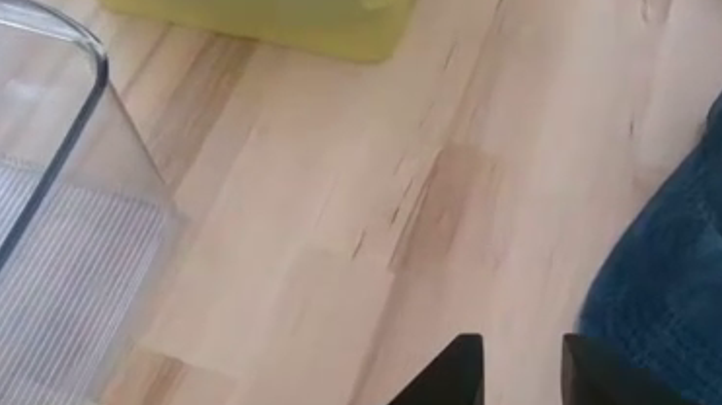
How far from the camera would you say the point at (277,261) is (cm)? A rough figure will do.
29 centimetres
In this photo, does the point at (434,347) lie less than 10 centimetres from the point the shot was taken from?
no
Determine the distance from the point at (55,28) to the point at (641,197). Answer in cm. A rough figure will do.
24 centimetres
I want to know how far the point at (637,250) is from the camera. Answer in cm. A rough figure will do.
25 centimetres
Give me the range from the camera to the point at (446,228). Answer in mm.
289 millimetres
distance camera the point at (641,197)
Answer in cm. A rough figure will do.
29 centimetres
